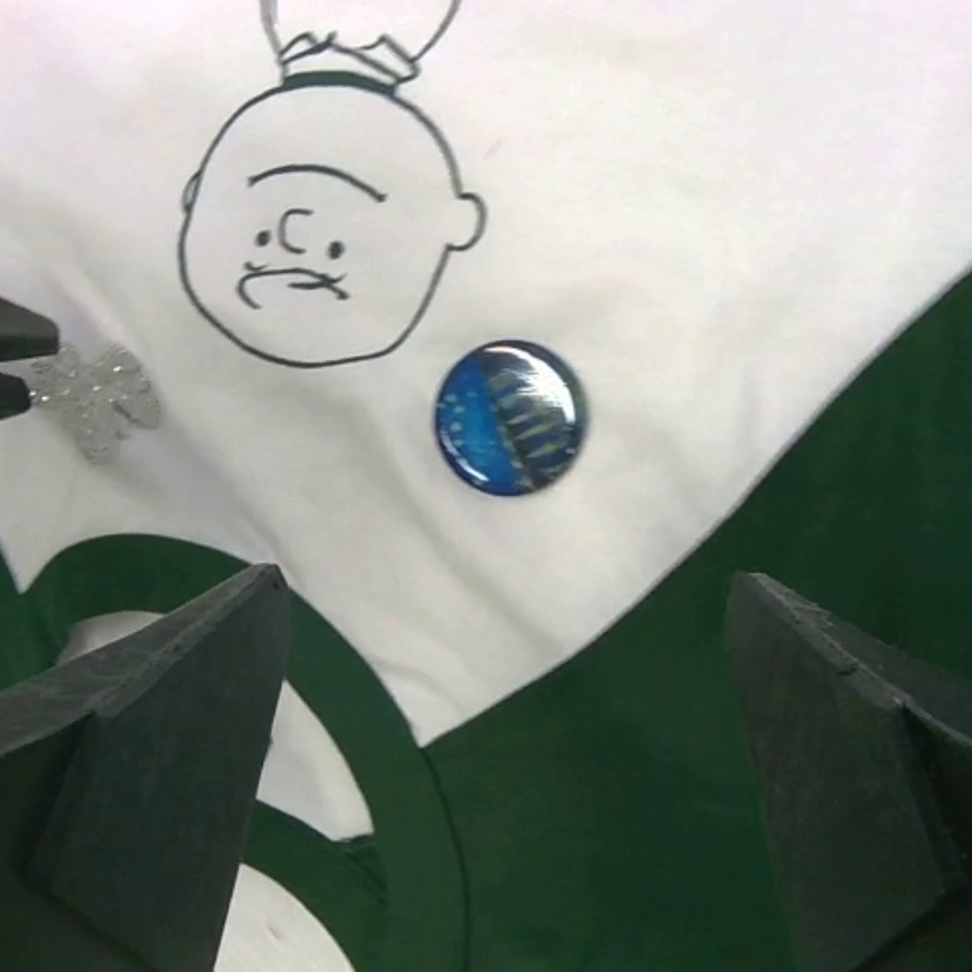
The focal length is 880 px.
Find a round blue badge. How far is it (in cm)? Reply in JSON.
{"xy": [513, 406], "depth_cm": 24.6}
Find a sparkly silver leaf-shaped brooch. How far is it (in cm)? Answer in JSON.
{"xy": [102, 399], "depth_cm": 29.3}
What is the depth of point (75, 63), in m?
0.30
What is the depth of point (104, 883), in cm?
8.3
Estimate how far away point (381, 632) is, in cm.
26.2
